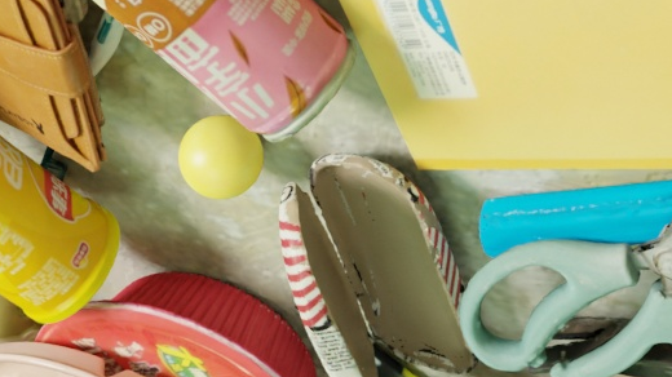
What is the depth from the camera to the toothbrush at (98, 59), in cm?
59.4
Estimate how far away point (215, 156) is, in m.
0.542
